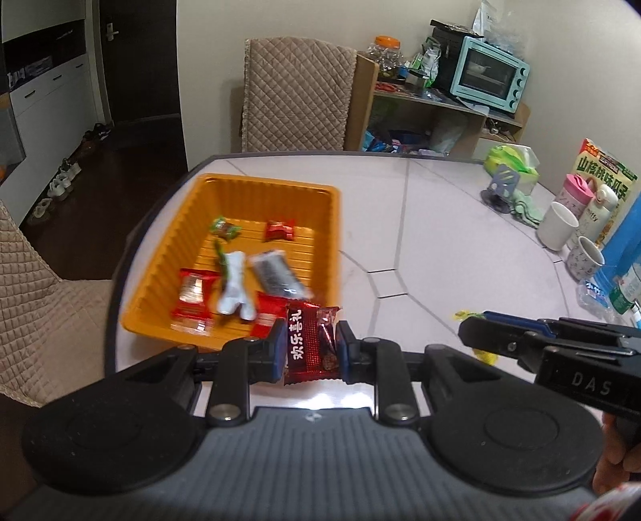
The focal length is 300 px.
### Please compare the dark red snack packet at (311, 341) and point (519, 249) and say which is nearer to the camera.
the dark red snack packet at (311, 341)

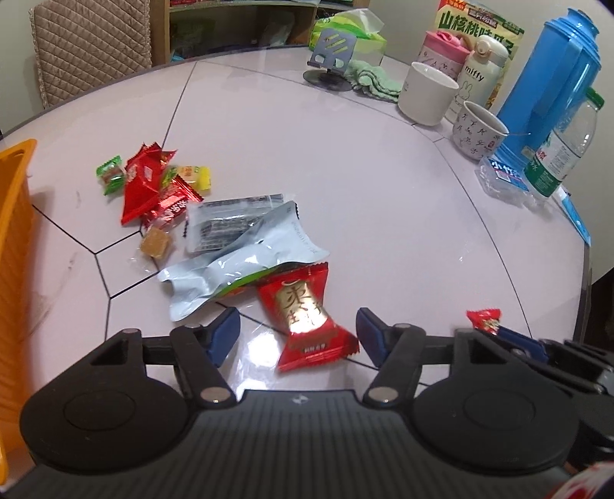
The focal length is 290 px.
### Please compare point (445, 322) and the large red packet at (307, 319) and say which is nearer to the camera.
the large red packet at (307, 319)

